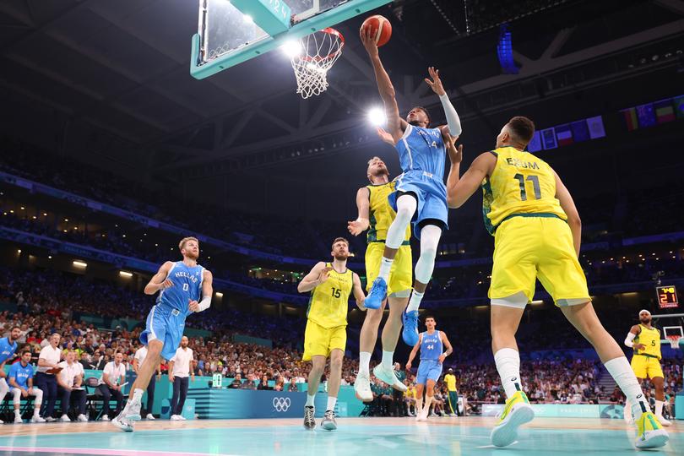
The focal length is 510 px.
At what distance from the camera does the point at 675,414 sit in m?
15.7

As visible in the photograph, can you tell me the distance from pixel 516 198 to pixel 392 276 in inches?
84.0

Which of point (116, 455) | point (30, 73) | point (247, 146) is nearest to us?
point (116, 455)

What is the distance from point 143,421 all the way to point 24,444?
6792mm

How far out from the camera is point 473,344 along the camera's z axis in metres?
37.6

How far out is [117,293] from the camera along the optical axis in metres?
29.8

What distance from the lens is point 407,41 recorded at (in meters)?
19.2

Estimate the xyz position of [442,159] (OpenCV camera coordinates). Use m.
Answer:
(1.07, -0.74, 5.48)

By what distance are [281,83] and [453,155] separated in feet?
72.0

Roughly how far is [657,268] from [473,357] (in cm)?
1337

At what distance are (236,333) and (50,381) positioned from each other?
2077cm

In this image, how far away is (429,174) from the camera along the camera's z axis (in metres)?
5.27

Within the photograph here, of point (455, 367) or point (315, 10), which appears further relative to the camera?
point (455, 367)

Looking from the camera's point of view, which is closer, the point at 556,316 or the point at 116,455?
the point at 116,455

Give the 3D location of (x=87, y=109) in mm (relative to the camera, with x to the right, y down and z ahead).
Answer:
(-14862, -6926, 29875)

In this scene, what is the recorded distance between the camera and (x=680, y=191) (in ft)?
115

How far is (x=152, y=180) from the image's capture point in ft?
121

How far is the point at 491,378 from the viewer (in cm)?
3106

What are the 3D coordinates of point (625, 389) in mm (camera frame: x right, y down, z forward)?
(2045, 1167, 3693)

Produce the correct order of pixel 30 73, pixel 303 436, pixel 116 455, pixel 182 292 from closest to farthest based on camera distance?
1. pixel 116 455
2. pixel 303 436
3. pixel 182 292
4. pixel 30 73

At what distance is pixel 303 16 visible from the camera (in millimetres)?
7824

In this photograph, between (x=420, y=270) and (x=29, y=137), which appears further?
(x=29, y=137)

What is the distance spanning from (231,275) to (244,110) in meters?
13.4
